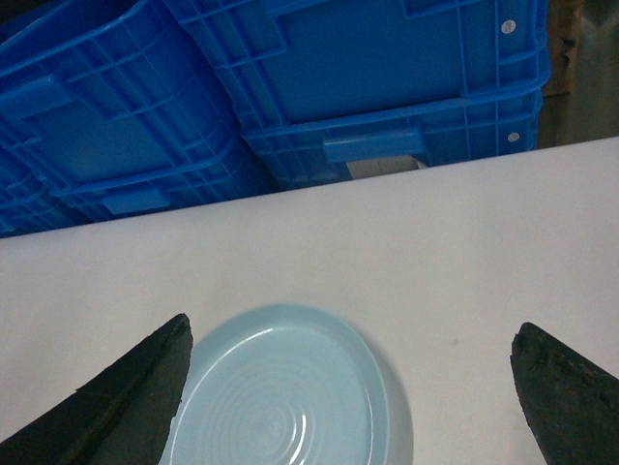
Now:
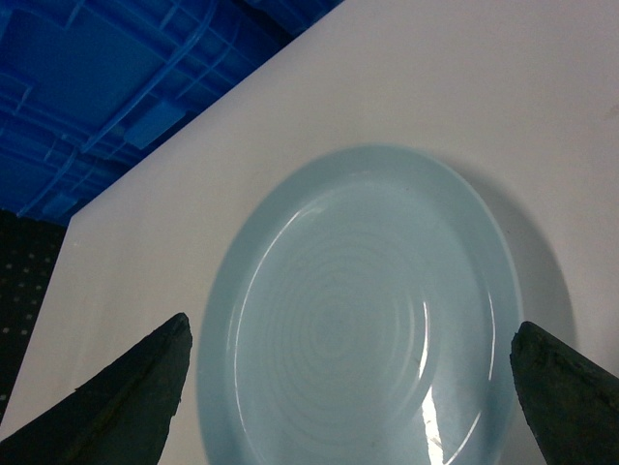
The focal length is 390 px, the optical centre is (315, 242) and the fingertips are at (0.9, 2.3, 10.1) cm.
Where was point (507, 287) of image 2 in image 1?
[383, 433]
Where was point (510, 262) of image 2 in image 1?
[387, 418]
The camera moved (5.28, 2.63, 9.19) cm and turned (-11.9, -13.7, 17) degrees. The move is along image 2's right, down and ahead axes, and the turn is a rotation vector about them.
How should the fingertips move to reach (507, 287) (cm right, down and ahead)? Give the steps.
Same point in image 1: (383, 433)
Lens distortion: small, but the parallax is too slight for a reliable depth
Estimated depth ≈ 13.7 cm
Right of the camera = (x - centre x) · depth / focal length = (507 - 315) · 13.7 / 390 = 6.7 cm
Down from the camera = (y - centre y) · depth / focal length = (287 - 242) · 13.7 / 390 = 1.6 cm
From the fingertips = (right, down, depth) - fingertips = (6.7, 1.6, 13.7) - (0.9, 2.3, 10.1) = (5.8, -0.7, 3.6) cm
Between the fingers? no
